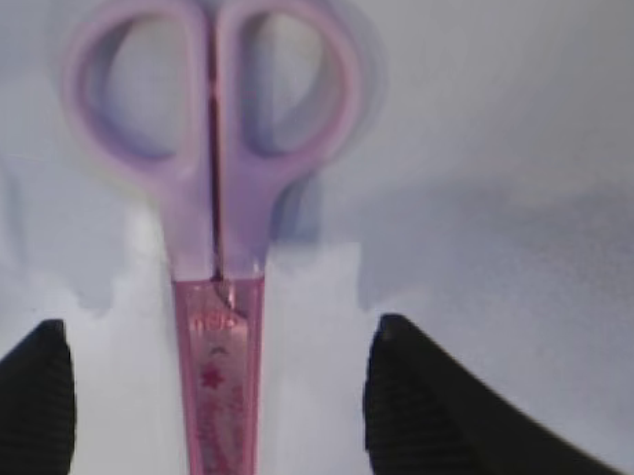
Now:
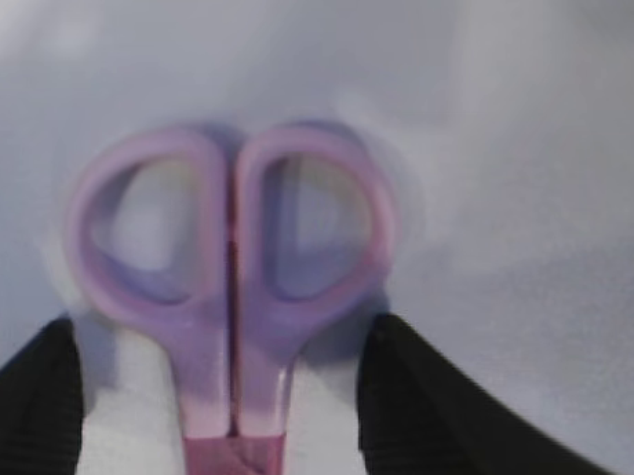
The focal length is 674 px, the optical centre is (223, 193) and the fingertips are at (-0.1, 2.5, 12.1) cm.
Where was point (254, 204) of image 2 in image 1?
[233, 60]
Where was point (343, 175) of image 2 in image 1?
[313, 34]
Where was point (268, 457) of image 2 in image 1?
[249, 300]
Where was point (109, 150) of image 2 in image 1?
[102, 7]
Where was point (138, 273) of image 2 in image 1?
[129, 129]
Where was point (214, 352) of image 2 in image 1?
[198, 203]
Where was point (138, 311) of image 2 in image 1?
[129, 164]
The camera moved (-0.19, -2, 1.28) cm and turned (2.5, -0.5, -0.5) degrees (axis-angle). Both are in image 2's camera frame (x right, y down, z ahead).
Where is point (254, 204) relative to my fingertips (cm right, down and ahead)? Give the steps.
Match in image 1: (233, 60)
Lens distortion: small
Corrected for the turn = (233, 60) rotated by (-2.5, 0.5, 0.5) degrees = (240, 90)
Parallax in y = 90 − 204 = -114 px
Pixels from centre = 90 − 193 = -103 px
Depth = (focal length × move down − pixels from centre × move ahead) / parallax = (674 × (-2) − (-103) × 1.28) / (-114) = (-1348 − (-131.84)) / (-114) = -1216.16 / (-114) = 10.7 cm
Right of the camera = (x − centre x) × depth / focal length = (254 − 223) × 10.7 / 674 = 0.5 cm
Down from the camera = (y − centre y) × depth / focal length = (204 − 193) × 10.7 / 674 = 0.2 cm
Offset = (right, down, depth) − fingertips = (0.5, 0.2, 10.7) − (-0.1, 2.5, 12.1) = (0.6, -2.3, -1.4) cm
Would the fingertips close on that exact spot? no
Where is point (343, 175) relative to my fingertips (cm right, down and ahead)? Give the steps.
Match in image 1: (313, 34)
Lens distortion: small
Corrected for the turn = (313, 34) rotated by (-2.5, 0.5, 0.5) degrees = (319, 65)
Parallax in y = 65 − 175 = -110 px
Pixels from centre = 65 − 193 = -128 px
Depth = (focal length × move down − pixels from centre × move ahead) / parallax = (674 × (-2) − (-128) × 1.28) / (-110) = (-1348 − (-163.84)) / (-110) = -1184.16 / (-110) = 10.8 cm
Right of the camera = (x − centre x) × depth / focal length = (343 − 223) × 10.8 / 674 = 1.9 cm
Down from the camera = (y − centre y) × depth / focal length = (175 − 193) × 10.8 / 674 = -0.3 cm
Offset = (right, down, depth) − fingertips = (1.9, -0.3, 10.8) − (-0.1, 2.5, 12.1) = (2.0, -2.8, -1.3) cm
Would the fingertips close on that exact spot? no
